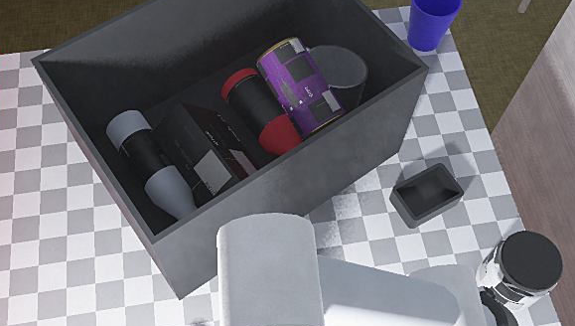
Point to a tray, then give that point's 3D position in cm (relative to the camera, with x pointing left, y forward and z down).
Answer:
[425,195], at (-20.7, 93.6, 4.8)

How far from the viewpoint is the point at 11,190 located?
3.049ft

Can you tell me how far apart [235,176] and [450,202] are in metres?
0.32

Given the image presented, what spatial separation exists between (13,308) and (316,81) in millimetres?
511

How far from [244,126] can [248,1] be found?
0.19 metres

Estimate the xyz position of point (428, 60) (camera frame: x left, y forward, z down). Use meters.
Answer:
(-0.241, 1.057, -0.176)

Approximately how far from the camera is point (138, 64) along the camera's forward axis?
0.90m

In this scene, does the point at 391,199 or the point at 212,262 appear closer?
the point at 212,262

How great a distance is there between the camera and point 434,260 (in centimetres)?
89.2

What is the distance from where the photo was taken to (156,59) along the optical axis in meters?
0.91

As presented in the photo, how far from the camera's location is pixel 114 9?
7.597 ft

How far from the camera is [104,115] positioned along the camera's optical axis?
938 mm

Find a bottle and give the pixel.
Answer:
(150, 164)

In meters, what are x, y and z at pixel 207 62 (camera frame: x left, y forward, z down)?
(0.130, 0.997, -0.163)

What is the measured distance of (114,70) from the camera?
87.4 cm

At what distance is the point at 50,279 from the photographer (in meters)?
0.87

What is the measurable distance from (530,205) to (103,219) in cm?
103.0

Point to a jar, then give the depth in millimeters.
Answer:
(521, 269), 777 millimeters
